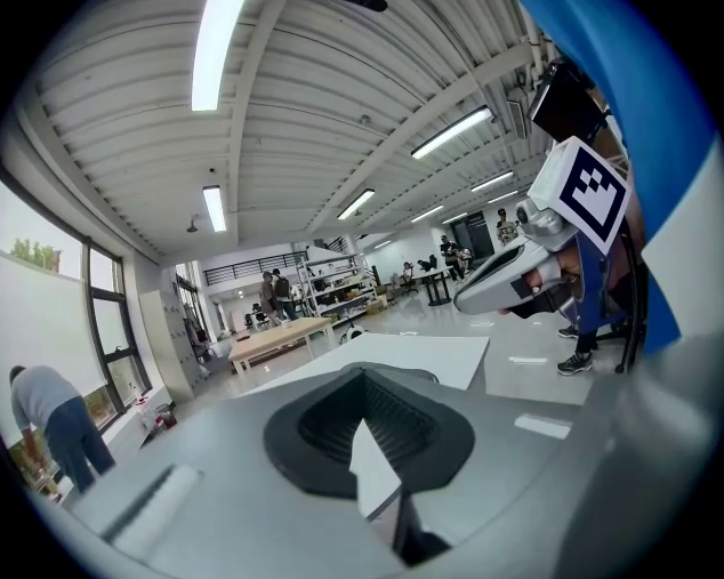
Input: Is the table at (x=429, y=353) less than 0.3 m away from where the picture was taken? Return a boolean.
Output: false
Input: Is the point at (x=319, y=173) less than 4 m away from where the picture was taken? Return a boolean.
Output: true
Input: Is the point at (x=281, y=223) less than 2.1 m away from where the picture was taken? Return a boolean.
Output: false
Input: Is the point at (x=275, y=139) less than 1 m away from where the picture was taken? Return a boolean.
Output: false
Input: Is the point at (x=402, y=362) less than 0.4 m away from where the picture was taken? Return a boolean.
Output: false
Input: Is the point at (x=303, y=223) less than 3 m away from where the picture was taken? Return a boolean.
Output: false
